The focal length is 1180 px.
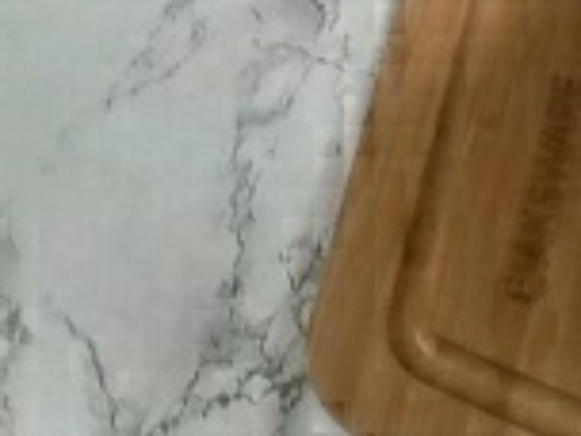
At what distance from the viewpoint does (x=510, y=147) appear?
23.8 cm

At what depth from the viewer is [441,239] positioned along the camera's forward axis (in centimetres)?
23.5

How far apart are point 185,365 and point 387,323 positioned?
1.98 inches

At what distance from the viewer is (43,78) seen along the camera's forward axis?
29.0cm

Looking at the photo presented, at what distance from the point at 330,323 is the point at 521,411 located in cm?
4.1

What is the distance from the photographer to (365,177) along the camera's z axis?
24.2 centimetres

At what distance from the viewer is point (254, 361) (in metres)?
0.256

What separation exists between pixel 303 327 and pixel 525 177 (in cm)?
5.8

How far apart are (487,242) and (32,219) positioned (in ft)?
0.351

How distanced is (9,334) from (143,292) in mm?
30

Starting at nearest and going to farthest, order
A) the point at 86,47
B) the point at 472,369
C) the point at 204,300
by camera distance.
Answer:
the point at 472,369, the point at 204,300, the point at 86,47

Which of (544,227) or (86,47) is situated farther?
(86,47)

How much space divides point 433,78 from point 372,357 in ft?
0.198

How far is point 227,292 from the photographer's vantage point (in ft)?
0.859

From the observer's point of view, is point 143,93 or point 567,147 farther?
point 143,93

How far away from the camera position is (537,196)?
233mm

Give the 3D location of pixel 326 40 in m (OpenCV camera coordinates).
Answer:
(0.008, -0.042, 0.277)

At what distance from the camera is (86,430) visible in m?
0.259

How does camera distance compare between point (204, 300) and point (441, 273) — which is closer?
point (441, 273)

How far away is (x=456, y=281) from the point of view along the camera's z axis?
231 mm

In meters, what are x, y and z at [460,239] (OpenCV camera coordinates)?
(0.034, 0.004, 0.234)

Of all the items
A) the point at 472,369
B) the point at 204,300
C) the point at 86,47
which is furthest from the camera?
the point at 86,47

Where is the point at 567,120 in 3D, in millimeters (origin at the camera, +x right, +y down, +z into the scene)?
(57, -20, 237)
